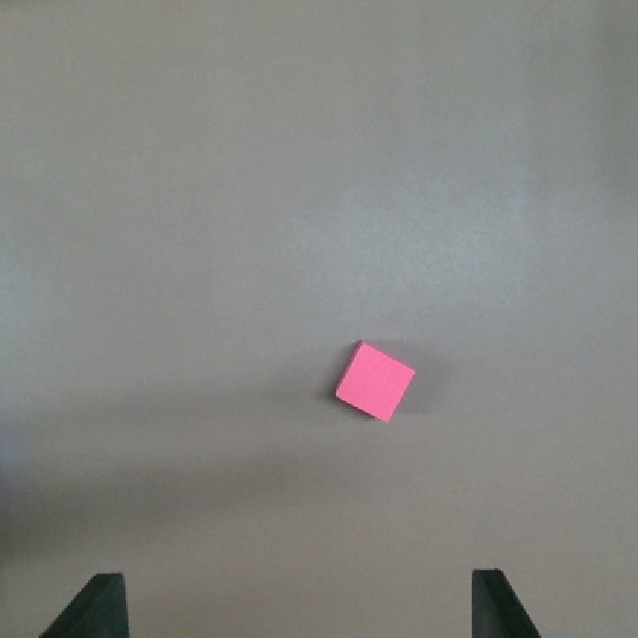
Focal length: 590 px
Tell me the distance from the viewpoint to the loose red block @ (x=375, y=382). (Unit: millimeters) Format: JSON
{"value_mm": 584}
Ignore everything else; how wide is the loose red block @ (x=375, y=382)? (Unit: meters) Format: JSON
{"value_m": 0.063}
